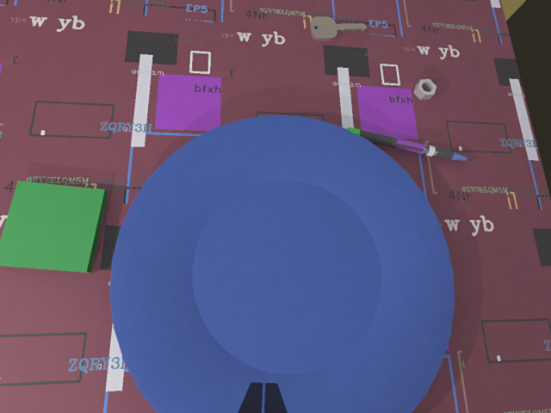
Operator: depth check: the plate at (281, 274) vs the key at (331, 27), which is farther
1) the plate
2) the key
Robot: 2
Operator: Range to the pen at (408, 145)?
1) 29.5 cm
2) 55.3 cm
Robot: 1
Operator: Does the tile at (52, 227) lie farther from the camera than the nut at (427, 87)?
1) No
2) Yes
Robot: 1
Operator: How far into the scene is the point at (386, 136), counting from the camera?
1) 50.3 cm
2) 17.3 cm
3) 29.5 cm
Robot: 3
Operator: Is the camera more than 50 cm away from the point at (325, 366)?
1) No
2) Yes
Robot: 1
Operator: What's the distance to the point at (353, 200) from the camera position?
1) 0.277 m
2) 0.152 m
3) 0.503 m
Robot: 1
